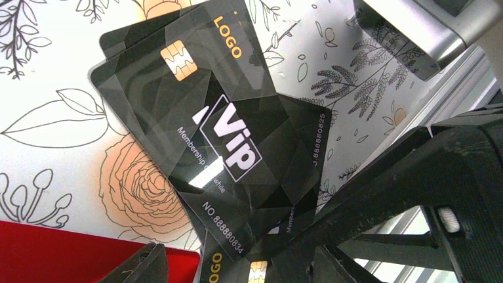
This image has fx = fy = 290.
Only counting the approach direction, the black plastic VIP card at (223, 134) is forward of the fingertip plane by 0.03m.
